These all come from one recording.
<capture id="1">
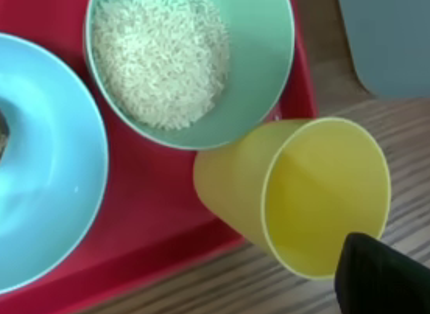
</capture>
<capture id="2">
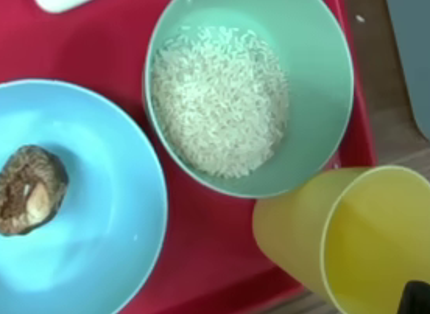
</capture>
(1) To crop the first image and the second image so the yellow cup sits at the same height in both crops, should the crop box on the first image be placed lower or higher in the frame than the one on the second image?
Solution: higher
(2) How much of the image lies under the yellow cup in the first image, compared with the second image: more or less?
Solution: more
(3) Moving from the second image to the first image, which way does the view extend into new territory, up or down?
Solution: down
